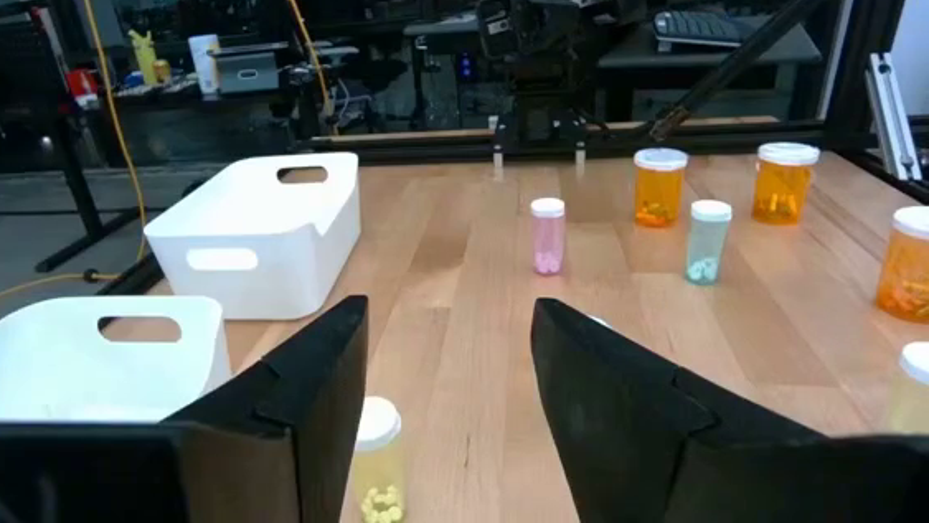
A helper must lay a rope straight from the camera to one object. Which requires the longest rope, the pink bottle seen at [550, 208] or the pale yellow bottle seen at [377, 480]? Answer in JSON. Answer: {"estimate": "the pink bottle"}
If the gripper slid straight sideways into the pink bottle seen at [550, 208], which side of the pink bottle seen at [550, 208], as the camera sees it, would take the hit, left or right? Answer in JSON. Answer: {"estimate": "left"}
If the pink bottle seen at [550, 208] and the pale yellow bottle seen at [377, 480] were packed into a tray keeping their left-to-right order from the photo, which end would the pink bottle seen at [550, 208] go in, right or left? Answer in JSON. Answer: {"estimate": "right"}
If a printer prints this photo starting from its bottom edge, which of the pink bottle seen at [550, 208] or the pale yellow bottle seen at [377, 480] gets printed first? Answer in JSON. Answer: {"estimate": "the pale yellow bottle"}
